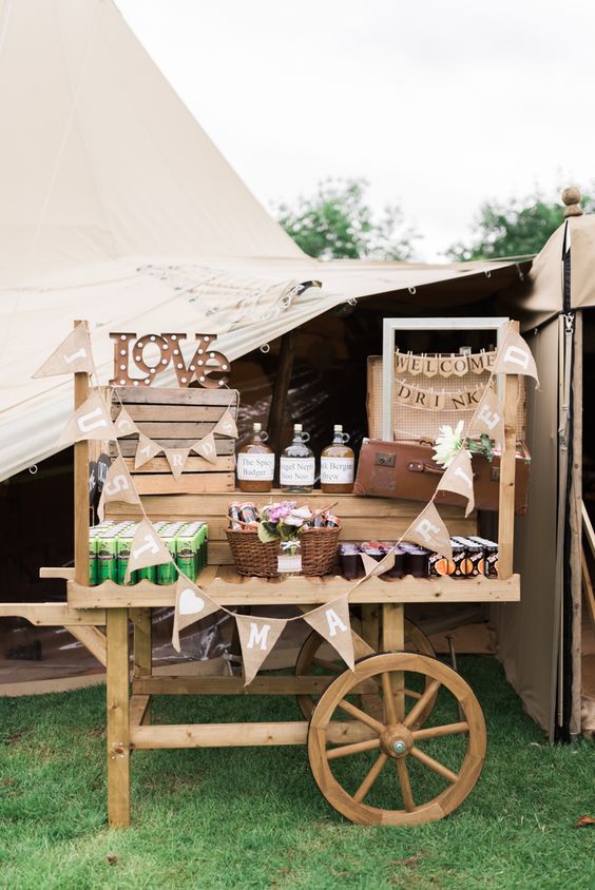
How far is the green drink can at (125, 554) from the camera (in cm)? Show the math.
Endpoints: (125, 528), (127, 583)
Actual span: about 17.7 cm
Apparent span = sqrt((127 - 125)^2 + (583 - 528)^2) = 55 px
Focal length: about 790 px
Distance from the camera = focal length * actual span / apparent span = 790 * 17.7 / 55 = 254.2 cm
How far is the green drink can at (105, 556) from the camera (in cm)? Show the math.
Endpoints: (107, 529), (106, 581)
Actual span: about 16.4 cm
Apparent span = sqrt((107 - 106)^2 + (581 - 529)^2) = 52 px
Distance from the camera = focal length * actual span / apparent span = 790 * 16.4 / 52 = 249.2 cm
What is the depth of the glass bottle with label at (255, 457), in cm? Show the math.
Endpoints: (255, 422), (255, 492)
Actual span: about 25.1 cm
Apparent span = 492 - 422 = 70 px
Distance from the camera = focal length * actual span / apparent span = 790 * 25.1 / 70 = 283.3 cm
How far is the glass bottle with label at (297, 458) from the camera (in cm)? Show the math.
Endpoints: (297, 423), (297, 492)
Actual span: about 24.7 cm
Apparent span = 492 - 423 = 69 px
Distance from the camera = focal length * actual span / apparent span = 790 * 24.7 / 69 = 282.8 cm
